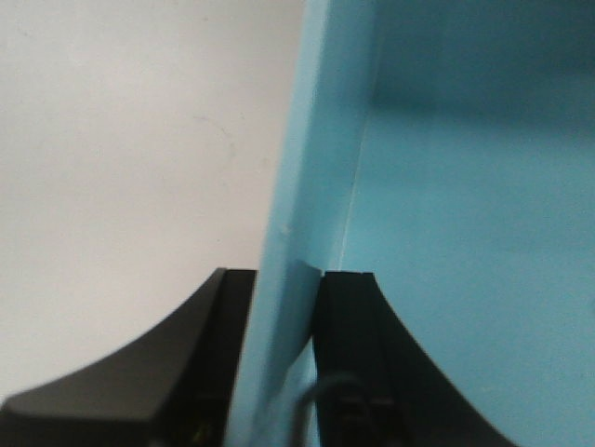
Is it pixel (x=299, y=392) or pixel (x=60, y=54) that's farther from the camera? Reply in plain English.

Pixel (x=60, y=54), I'd say.

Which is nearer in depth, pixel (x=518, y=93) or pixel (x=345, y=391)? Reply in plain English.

Pixel (x=345, y=391) is in front.

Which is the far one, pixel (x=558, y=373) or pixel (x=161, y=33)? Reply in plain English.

Pixel (x=161, y=33) sits farther back.

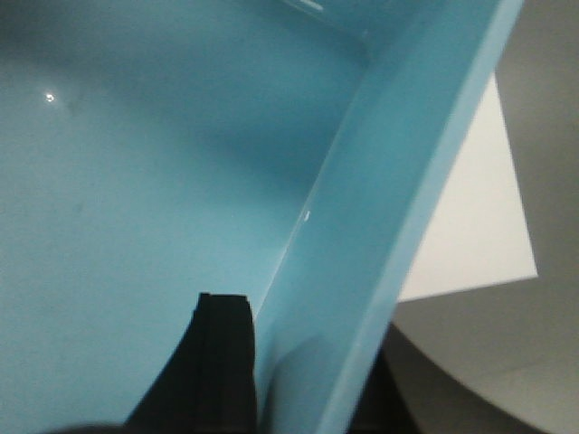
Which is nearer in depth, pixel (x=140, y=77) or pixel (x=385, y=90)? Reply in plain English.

Pixel (x=385, y=90) is in front.

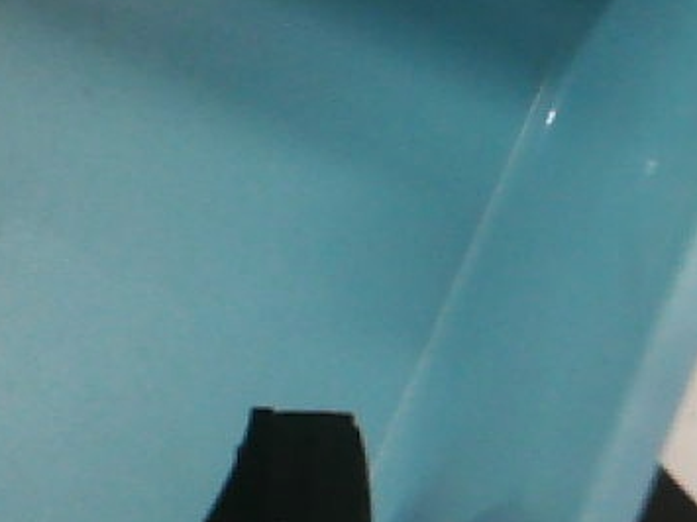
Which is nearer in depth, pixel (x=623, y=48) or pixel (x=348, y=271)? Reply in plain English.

Pixel (x=623, y=48) is in front.

